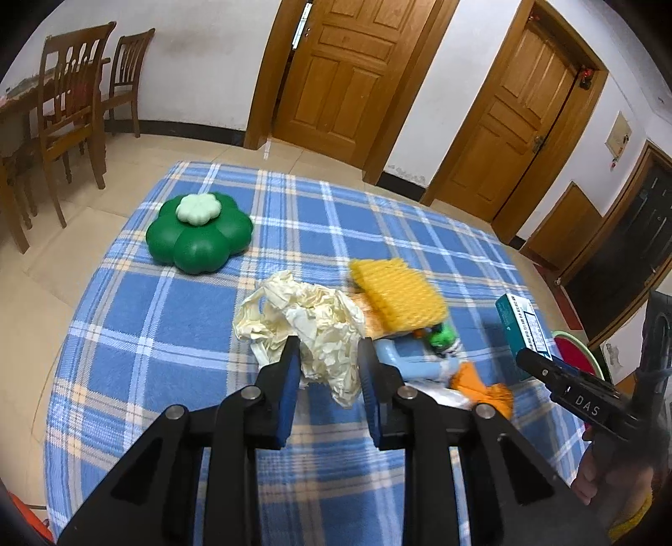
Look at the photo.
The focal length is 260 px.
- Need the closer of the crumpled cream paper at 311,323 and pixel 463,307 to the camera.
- The crumpled cream paper at 311,323, by the look of it.
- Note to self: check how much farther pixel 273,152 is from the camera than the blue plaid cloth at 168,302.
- Around 1.470 meters deeper.
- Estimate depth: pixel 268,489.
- It's 0.104 meters away.
